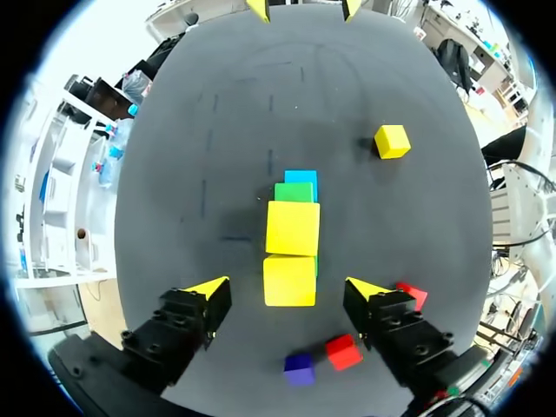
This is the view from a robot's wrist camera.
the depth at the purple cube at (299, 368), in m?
Roughly 0.148 m from the viewpoint.
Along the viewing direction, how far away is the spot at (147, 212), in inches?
About 8.6 in from the camera.
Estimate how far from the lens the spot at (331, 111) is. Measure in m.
It's about 0.206 m away.
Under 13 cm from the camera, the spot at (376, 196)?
No.
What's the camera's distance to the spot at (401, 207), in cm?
I'd say 18.5 cm.
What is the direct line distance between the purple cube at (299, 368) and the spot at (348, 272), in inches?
Around 5.0 in, point to point.
